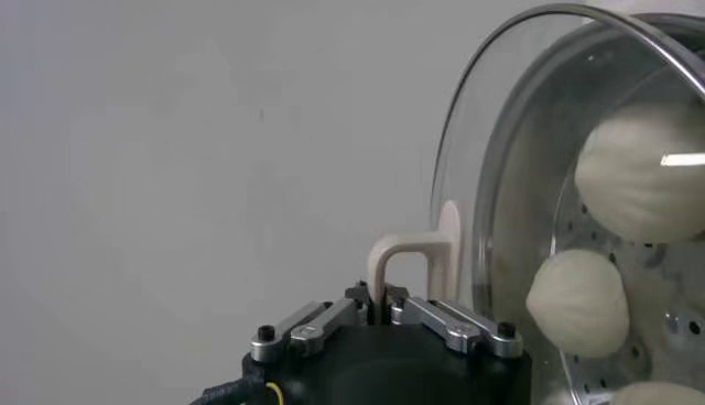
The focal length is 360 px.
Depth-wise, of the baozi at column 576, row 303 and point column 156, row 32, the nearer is the baozi at column 576, row 303.
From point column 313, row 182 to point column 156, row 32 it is 0.289m.
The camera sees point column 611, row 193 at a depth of 0.201m.
